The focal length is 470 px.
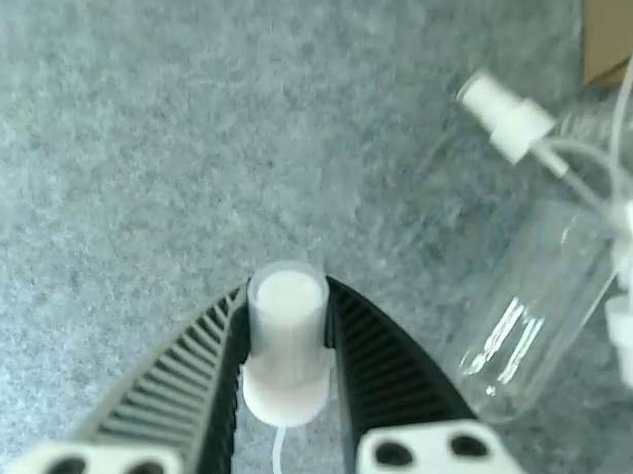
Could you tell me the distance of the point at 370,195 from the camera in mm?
230

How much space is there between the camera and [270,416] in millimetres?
136

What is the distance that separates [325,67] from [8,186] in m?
0.177

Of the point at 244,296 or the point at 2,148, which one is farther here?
the point at 2,148

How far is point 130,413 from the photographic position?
0.084 m

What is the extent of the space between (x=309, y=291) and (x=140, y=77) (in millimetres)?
177

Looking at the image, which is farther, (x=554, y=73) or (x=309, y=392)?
(x=554, y=73)

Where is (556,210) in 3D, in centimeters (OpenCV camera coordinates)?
(11.2, -1.2, 21.9)

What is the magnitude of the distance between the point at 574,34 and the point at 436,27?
0.064 metres

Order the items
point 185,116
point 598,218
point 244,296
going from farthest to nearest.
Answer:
point 185,116 > point 598,218 > point 244,296

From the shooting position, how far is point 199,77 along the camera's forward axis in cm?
23.8

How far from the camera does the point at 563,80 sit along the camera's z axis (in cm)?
22.2

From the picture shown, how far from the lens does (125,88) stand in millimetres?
241

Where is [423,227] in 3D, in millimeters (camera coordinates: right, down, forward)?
(52, -5, 227)

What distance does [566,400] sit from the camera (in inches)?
8.62

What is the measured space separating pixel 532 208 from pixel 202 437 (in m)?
0.193

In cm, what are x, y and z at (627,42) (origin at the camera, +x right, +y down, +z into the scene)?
(12.0, -7.5, 18.1)

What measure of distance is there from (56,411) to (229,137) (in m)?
0.170

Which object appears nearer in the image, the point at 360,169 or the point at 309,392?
the point at 309,392

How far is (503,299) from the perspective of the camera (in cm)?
22.1

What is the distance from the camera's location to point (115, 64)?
9.52 inches

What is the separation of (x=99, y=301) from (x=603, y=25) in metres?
0.266

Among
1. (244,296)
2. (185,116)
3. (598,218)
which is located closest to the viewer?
(244,296)
